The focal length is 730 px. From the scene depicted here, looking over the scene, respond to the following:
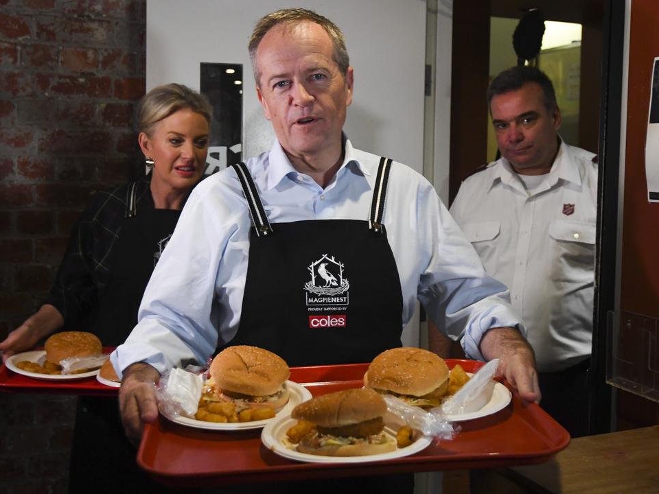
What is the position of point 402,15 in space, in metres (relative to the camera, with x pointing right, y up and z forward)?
(0.25, 0.81, 2.52)

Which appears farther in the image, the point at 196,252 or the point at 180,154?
the point at 180,154

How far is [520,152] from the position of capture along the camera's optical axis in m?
2.57

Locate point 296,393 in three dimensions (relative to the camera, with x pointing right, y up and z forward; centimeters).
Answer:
(-7, -31, 155)

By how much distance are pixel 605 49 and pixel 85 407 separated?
1.90 metres

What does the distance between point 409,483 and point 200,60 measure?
4.66ft

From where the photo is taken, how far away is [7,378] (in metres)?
2.01

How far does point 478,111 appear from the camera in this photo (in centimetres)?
262

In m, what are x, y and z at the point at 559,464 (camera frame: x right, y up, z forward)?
(0.45, -0.43, 1.41)

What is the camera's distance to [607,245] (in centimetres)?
178

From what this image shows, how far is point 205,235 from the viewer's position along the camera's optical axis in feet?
5.88

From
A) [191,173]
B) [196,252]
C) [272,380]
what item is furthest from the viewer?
[191,173]

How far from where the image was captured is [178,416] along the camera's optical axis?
1368 millimetres

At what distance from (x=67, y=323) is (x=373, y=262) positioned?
1.09m

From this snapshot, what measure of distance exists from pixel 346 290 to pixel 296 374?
236 millimetres

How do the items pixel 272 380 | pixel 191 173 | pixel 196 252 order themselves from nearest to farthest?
1. pixel 272 380
2. pixel 196 252
3. pixel 191 173

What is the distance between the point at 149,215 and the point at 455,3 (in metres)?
1.32

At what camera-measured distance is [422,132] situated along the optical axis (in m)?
2.58

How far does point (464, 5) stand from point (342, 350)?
1.47m

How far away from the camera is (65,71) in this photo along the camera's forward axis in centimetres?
245

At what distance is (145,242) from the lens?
2243mm

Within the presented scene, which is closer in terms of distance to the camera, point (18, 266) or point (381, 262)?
point (381, 262)

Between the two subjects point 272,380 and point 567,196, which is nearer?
point 272,380
